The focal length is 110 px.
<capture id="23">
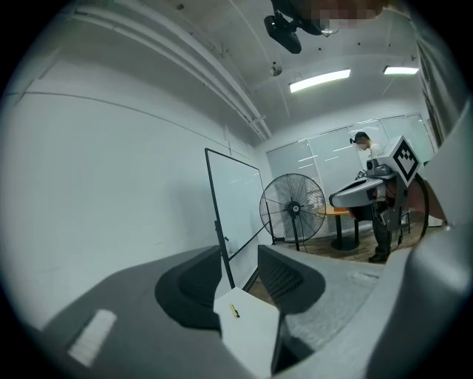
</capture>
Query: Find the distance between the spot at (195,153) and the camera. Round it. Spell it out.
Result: Forty-four inches
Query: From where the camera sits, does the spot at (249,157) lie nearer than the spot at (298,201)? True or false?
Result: False
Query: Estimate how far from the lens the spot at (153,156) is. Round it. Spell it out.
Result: Twenty-nine inches
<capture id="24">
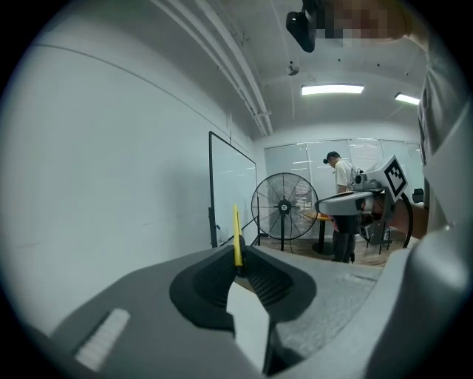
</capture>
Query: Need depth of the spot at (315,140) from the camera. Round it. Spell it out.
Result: Eighty-four inches
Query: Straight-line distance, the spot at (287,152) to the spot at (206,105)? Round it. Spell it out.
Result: Seventy-nine inches
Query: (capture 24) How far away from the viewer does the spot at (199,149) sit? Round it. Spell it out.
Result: Forty-two inches
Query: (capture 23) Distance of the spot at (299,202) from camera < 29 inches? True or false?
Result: False
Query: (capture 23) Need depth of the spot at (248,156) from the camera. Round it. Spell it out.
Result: Ninety-two inches
